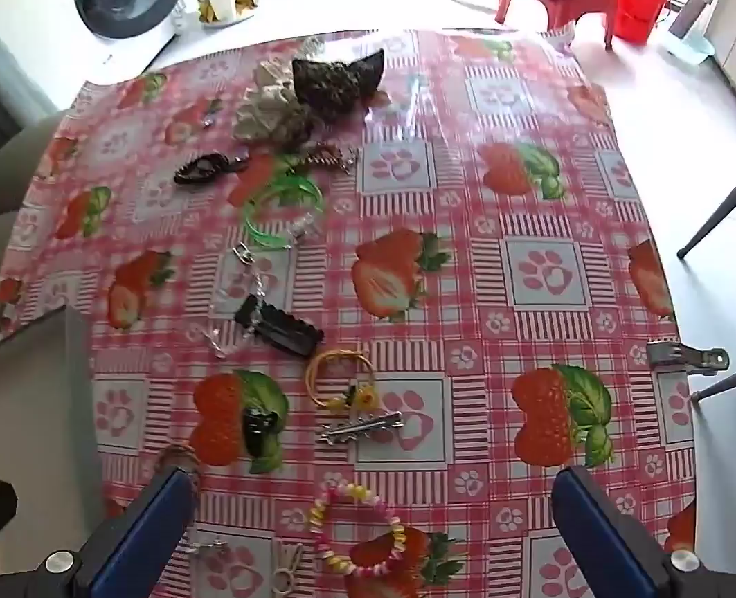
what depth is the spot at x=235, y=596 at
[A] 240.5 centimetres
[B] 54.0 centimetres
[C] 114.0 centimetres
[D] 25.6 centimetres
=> D
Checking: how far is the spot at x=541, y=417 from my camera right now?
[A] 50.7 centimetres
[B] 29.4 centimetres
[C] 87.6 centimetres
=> B
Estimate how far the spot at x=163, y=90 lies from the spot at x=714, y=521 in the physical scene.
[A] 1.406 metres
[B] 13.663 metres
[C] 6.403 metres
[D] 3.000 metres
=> A
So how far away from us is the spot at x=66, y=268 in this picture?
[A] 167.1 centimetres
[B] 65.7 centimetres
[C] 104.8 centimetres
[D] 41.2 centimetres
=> D
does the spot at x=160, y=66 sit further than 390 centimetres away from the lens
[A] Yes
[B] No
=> B
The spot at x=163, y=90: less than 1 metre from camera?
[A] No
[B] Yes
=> B
